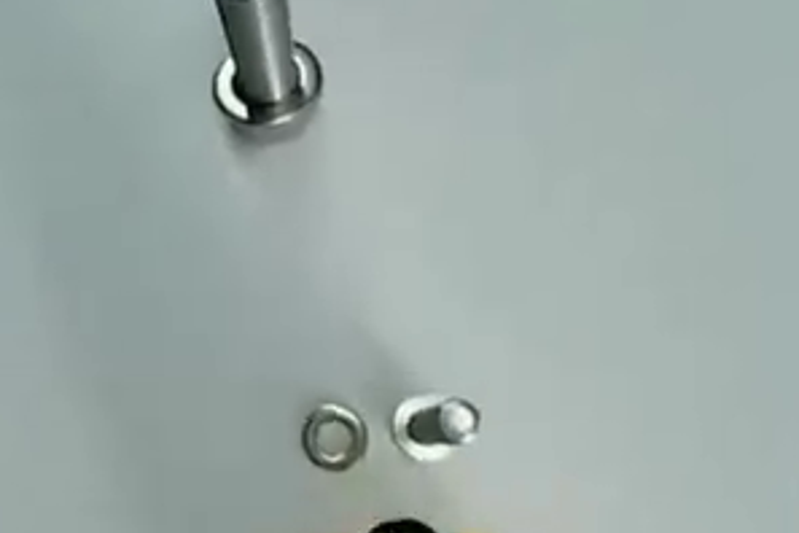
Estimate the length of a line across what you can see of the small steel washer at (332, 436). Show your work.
Physical size ~ 2.0 cm
Opposite edges: (304, 422), (364, 452)
Apparent size = sqrt((364 - 304)**2 + (452 - 422)**2) = 67 px
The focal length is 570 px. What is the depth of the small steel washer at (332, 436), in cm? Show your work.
Distance = focal length * physical size / apparent size = 570 * 2.0 / 67 = 17.0 cm
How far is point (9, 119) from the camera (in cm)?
18.6
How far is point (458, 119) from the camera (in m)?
0.19
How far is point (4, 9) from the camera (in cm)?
20.1
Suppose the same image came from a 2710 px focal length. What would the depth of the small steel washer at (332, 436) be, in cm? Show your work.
Distance = focal length * physical size / apparent size = 2710 * 2.0 / 67 = 80.9 cm
